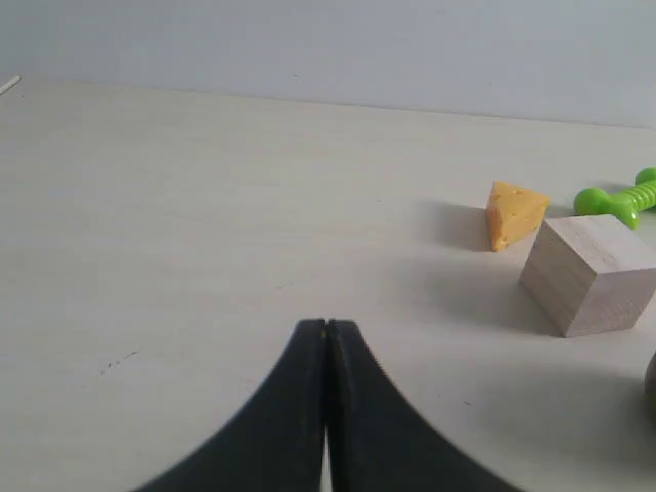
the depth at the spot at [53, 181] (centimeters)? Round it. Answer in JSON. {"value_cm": 46}
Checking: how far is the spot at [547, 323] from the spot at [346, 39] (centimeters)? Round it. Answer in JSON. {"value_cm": 42}
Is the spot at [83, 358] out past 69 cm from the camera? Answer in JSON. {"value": false}
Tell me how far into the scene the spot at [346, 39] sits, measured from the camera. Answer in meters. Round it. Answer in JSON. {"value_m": 0.62}
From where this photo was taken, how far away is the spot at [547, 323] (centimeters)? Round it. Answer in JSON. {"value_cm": 37}
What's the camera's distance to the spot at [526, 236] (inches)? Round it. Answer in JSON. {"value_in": 18}
